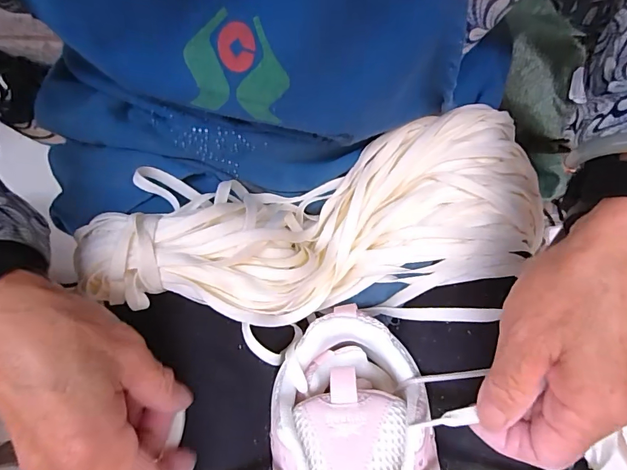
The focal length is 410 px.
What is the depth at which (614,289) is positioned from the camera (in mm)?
172

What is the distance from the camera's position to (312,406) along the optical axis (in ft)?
0.803

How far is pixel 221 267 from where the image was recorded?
25.7cm

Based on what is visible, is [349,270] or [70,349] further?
[349,270]

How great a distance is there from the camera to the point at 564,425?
0.610 ft

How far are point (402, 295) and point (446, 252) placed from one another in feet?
0.147

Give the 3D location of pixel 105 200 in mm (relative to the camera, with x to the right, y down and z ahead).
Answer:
(-154, -26, 305)

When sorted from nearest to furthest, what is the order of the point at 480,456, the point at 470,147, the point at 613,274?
the point at 613,274, the point at 480,456, the point at 470,147

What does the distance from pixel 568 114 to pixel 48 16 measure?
0.513 meters

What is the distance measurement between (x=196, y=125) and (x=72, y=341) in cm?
16.0

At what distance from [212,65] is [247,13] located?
0.121 feet

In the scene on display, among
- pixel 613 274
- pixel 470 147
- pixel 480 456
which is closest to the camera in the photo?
pixel 613 274

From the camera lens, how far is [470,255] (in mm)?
278

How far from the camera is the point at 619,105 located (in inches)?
8.11

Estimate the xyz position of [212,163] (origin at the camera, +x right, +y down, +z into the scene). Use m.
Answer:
(-0.073, -0.052, 0.299)

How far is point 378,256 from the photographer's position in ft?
0.967

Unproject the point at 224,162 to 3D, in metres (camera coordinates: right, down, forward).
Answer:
(-0.065, -0.053, 0.299)

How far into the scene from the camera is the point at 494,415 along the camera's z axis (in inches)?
8.24

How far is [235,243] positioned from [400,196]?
121 millimetres

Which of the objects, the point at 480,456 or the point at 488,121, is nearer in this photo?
the point at 480,456

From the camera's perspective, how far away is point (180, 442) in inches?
9.61

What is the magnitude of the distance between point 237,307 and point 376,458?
11.9cm

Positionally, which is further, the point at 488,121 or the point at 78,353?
the point at 488,121
